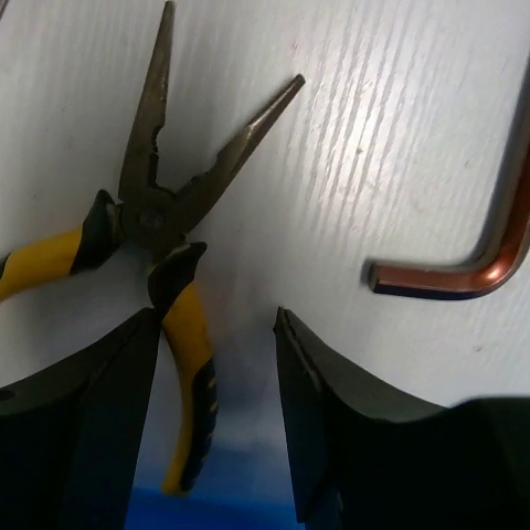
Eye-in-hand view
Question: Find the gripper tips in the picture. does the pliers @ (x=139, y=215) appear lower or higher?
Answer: The pliers @ (x=139, y=215) is higher in the picture.

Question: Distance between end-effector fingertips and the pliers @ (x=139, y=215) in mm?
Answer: I'd put it at 44 mm.

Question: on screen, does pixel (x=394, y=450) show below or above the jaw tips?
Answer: Pixel (x=394, y=450) appears below the jaw tips in the frame.

